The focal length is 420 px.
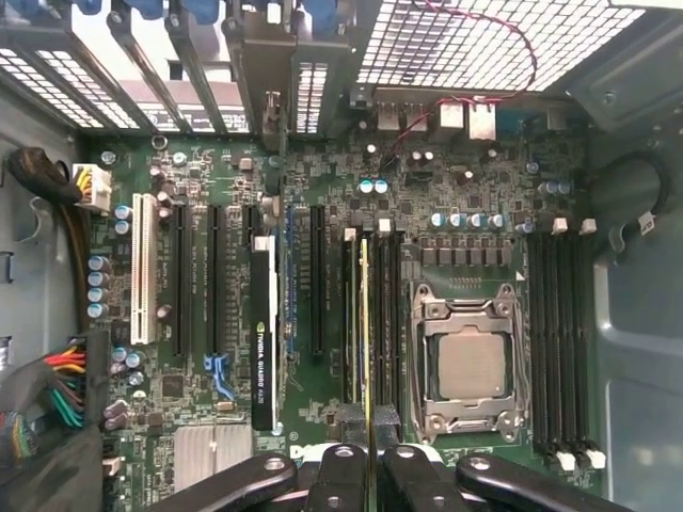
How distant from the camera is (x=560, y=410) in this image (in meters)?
0.275

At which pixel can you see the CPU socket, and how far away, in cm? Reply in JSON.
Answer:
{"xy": [471, 368], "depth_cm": 26.5}

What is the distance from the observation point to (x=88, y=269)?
246mm

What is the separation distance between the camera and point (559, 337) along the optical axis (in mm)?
278

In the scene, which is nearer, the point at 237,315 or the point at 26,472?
the point at 26,472

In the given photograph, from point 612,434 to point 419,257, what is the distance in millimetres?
170

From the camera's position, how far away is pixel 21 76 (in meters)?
0.180

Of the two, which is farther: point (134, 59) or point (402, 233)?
point (402, 233)

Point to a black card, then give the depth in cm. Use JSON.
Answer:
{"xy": [264, 332], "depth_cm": 19.0}

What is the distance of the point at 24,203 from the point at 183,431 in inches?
5.77

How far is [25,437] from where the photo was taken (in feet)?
0.585

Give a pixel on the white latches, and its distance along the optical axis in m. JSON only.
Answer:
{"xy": [384, 227], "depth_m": 0.251}

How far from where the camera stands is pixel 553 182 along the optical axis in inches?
11.07

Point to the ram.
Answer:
[366,320]

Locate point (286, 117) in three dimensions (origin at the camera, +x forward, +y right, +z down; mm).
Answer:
(219, -28, -75)

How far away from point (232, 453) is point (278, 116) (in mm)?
188

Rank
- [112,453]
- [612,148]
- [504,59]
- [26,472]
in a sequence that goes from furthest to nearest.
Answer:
[612,148] → [112,453] → [504,59] → [26,472]

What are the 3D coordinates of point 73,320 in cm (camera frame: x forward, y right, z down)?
(24.0, -15.3, 3.3)

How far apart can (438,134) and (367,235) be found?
76 millimetres

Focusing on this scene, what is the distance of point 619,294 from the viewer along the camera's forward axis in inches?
10.58

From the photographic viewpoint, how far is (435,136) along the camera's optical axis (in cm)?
26.2
